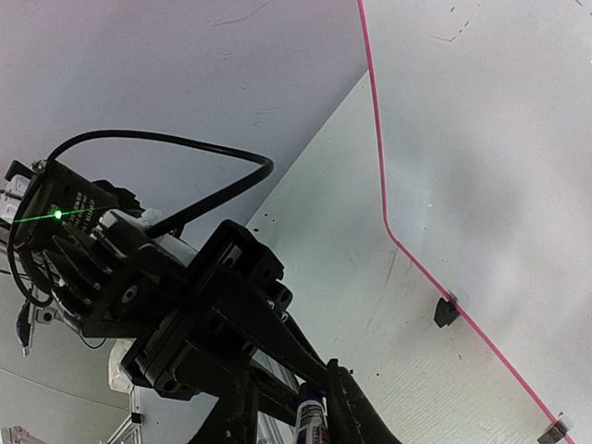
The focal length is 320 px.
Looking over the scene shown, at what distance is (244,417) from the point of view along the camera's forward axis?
0.073 m

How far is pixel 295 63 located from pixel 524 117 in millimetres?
547

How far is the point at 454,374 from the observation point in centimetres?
25.7

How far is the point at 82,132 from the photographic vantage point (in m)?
0.521

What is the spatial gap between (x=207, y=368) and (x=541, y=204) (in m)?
0.197

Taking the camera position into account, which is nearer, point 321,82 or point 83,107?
point 83,107

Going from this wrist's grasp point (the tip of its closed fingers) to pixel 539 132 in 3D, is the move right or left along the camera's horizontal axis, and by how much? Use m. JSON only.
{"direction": "right", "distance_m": 0.128}

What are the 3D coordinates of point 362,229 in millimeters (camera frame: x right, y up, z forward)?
(103, -10, 442)

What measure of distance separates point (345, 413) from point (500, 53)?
17.9cm

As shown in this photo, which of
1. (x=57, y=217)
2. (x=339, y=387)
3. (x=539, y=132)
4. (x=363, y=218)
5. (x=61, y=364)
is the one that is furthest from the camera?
(x=61, y=364)

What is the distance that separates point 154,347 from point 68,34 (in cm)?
60.5

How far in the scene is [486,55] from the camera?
0.451ft

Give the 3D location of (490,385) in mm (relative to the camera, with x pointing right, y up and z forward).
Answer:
(184, -148, 225)

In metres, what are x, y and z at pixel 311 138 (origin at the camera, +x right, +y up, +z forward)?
(0.049, 0.187, 0.688)

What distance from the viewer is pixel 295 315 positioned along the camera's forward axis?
18.26 inches

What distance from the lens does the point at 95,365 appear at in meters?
1.282

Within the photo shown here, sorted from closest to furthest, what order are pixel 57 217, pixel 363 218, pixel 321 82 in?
pixel 57 217 < pixel 363 218 < pixel 321 82

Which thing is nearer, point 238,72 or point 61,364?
point 238,72

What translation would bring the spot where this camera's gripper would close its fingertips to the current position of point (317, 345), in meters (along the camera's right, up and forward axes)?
(0.036, -0.112, 0.310)

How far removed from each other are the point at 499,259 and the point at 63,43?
0.716 meters

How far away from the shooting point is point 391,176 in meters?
0.311

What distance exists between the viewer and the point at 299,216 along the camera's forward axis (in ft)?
1.871

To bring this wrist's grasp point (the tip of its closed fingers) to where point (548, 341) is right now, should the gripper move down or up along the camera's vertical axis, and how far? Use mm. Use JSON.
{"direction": "down", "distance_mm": 29}

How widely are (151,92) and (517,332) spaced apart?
2.121 ft

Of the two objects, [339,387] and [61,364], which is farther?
[61,364]

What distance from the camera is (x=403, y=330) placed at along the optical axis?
324 millimetres

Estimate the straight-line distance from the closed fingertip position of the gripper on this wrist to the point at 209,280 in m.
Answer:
0.075
